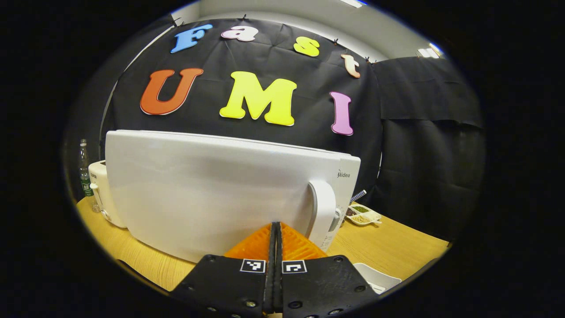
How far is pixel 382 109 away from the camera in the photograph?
2.528ft

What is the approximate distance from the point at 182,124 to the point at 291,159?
56.1cm

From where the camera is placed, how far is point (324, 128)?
0.666 m

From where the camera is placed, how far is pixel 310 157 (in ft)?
0.477

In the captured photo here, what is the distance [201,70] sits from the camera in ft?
1.502

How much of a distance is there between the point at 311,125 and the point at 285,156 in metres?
0.560

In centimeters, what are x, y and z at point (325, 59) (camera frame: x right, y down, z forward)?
(29.4, -73.7, 65.1)

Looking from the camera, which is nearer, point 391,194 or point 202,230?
point 202,230

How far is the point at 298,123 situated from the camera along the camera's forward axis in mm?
630

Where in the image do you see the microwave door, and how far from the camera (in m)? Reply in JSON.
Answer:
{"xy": [211, 189], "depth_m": 0.121}

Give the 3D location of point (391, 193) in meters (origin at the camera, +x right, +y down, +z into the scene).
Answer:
(0.746, 0.248, 0.700)

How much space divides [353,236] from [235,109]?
673 mm

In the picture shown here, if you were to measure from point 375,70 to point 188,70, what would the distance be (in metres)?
1.384

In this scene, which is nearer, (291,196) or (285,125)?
(291,196)

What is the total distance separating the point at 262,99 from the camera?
57.6cm

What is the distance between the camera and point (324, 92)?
0.672 meters

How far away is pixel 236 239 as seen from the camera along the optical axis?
0.443 feet
